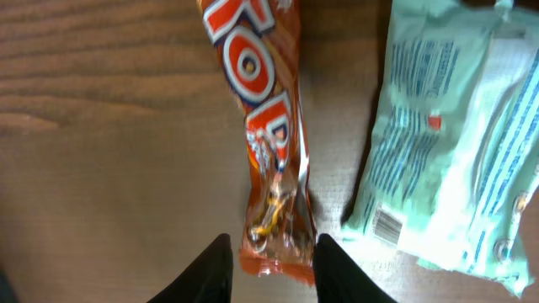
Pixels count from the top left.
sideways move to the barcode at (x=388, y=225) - Right: 2.1 inches.
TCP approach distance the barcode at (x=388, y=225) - 1.0 inches.
